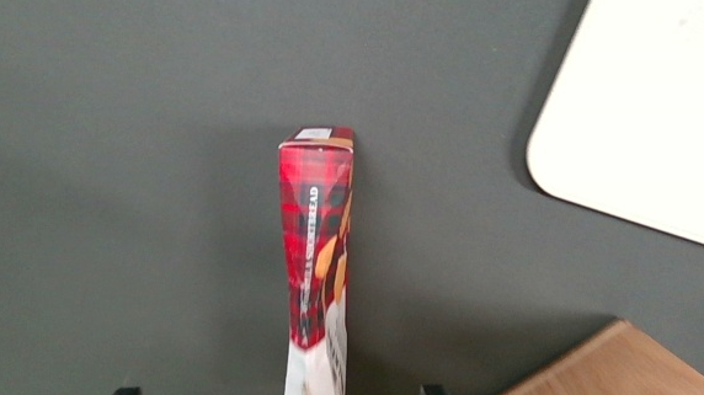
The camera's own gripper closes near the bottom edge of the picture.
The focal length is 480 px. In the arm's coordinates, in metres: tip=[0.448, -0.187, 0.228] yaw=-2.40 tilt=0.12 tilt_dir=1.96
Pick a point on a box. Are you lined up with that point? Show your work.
Box: at (315, 348)
Spot straight below the gripper: (298, 277)
Offset right in the picture ~ 0.009 m
Offset up in the picture ~ -0.046 m
Picture right, in the arm's axes = (cos(yaw), sin(yaw)) = (cos(-2.40), sin(-2.40)) = (-0.737, -0.675)
Picture up, in the arm's axes = (-sin(yaw), cos(yaw)) = (0.675, -0.737)
Move = offset right * picture right + offset up * picture up = 0.009 * (-0.737, -0.675) + (-0.046) * (0.675, -0.737) = (-0.038, 0.028) m
Goal = tip + move = (0.448, -0.187) + (-0.038, 0.028) = (0.410, -0.159) m
Length of the move = sqrt((-0.038)**2 + 0.028**2) = 0.047 m
Lined up (within 0.02 m)? 0.047 >= 0.02, so no
